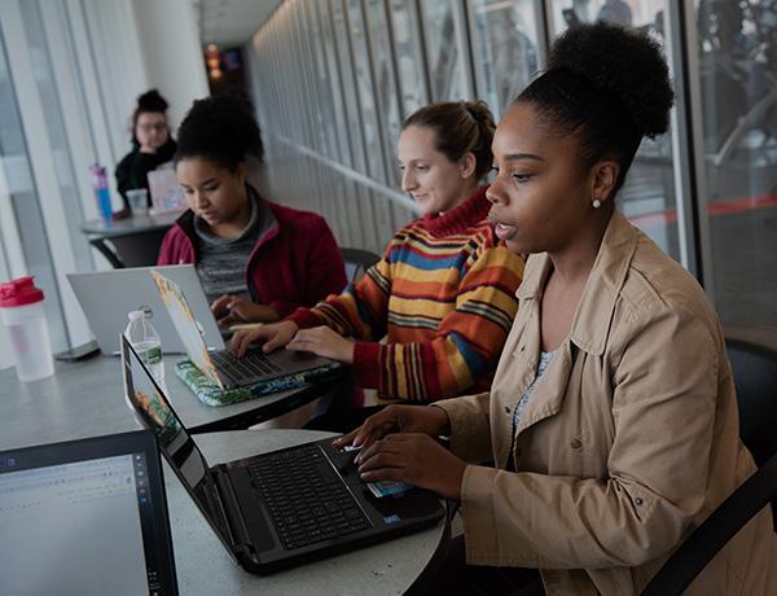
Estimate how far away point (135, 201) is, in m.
4.762
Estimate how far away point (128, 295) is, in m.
1.951
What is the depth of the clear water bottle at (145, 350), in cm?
186.4
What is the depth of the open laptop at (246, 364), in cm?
176.6
